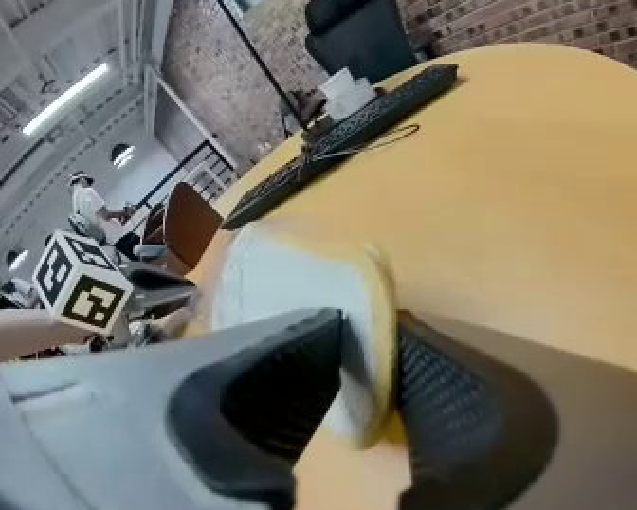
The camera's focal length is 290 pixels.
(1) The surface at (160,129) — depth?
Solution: 4.559 meters
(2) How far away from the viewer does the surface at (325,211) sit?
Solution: 0.332 meters
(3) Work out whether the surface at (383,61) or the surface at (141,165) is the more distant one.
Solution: The surface at (141,165)
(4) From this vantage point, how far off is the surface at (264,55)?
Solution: 2.162 meters
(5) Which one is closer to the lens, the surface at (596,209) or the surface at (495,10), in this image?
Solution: The surface at (596,209)
